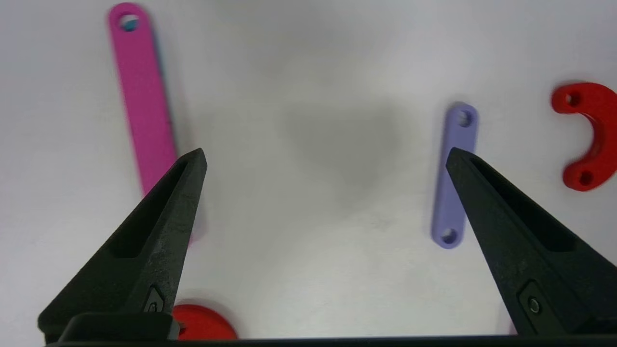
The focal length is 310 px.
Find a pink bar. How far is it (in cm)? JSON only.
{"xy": [142, 86], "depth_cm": 16.2}
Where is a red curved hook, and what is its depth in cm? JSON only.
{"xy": [588, 99], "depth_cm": 19.3}
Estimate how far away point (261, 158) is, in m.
0.180
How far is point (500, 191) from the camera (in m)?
0.095
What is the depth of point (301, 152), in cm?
18.2
